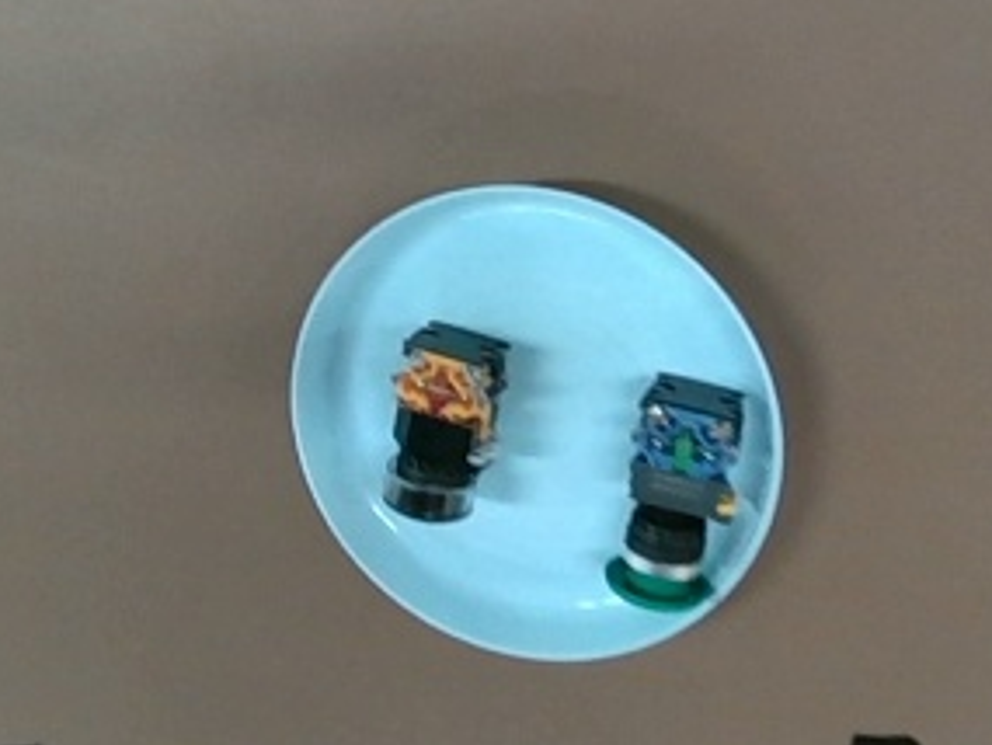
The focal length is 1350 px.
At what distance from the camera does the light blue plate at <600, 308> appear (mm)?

Approx. 489 mm

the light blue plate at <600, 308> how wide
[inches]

Approx. 7.3 in

